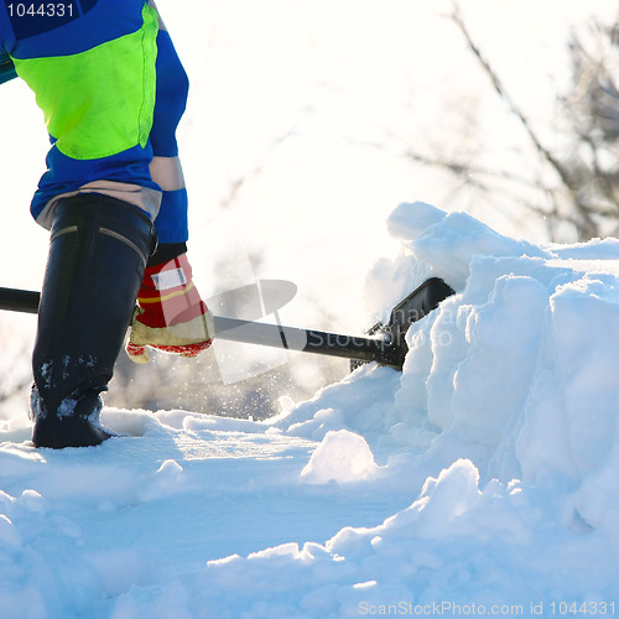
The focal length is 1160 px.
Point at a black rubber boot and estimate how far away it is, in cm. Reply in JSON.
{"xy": [86, 315], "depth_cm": 156.8}
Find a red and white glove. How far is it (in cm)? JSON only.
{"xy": [170, 313], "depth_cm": 186.9}
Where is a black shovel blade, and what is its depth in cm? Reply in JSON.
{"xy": [409, 317], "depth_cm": 227.6}
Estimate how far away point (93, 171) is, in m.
1.625
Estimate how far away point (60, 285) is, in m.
1.578
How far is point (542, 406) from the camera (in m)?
1.434
